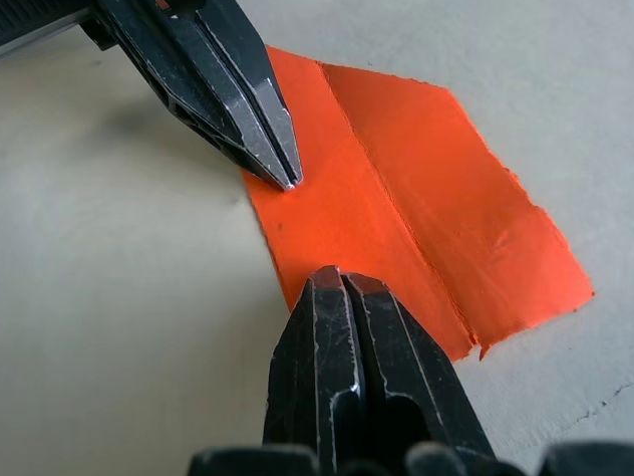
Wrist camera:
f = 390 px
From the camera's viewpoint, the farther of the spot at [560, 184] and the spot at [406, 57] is the spot at [406, 57].
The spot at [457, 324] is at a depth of 9.9 cm.
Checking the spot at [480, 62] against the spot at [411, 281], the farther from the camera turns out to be the spot at [480, 62].
